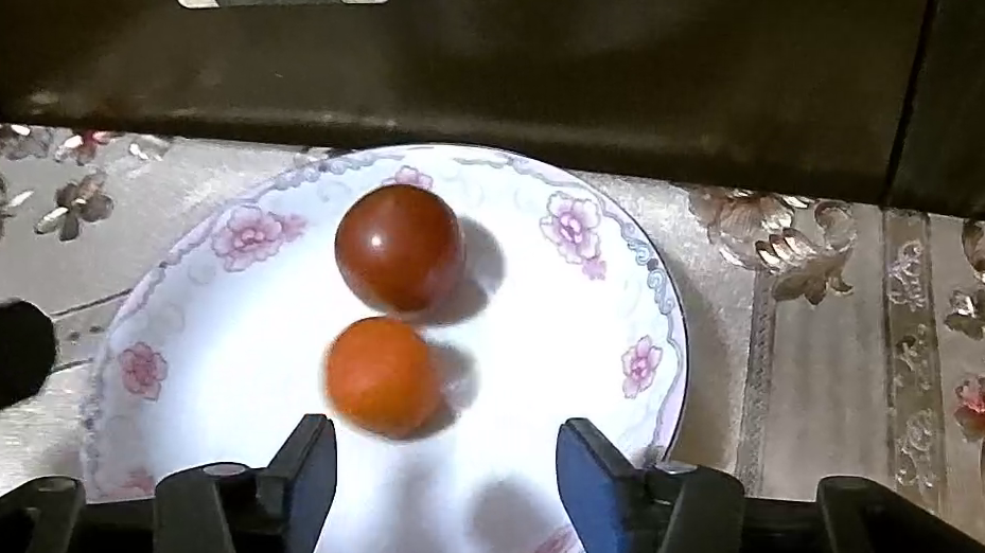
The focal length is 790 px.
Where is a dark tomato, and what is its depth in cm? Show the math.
Location: (400, 236)
Opposite edges: (369, 194), (434, 305)
Span in the image = √((434 − 369)² + (305 − 194)²) = 129 px
Actual span ≈ 4.1 cm
Distance from the camera = focal length × actual span / span in the image = 790 × 4.1 / 129 = 25.1 cm
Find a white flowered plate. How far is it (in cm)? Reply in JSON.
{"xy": [446, 533], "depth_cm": 20.6}
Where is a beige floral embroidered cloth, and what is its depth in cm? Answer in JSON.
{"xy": [912, 351], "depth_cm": 22.4}
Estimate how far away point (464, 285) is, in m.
0.264
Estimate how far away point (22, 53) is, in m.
0.362
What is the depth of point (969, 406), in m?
0.204
